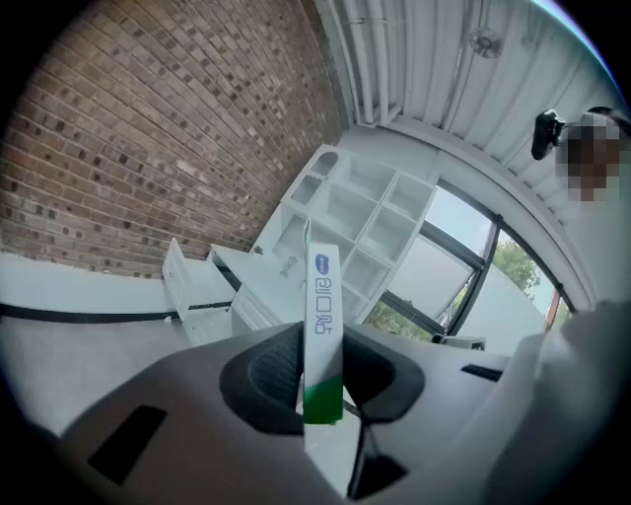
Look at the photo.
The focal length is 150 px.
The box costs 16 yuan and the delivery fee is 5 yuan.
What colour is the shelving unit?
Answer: White
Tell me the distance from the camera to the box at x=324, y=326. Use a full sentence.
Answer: The box at x=324, y=326 appears at a camera distance of 9.2 cm.
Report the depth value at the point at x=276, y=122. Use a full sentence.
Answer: The range from the camera to the point at x=276, y=122 is 83.5 cm.
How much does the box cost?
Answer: The box costs 16 yuan.
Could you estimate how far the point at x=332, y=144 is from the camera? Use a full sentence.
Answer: The range from the camera to the point at x=332, y=144 is 144.4 cm.
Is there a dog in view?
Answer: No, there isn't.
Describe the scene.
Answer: A tilted wide-angle view shows a narrow white and green box with blue lettering held upright in the gripper. Behind it are a white shelving unit, a brick wall and large windows with greenery outside. A person with a blurred face is partly visible at the upper right.
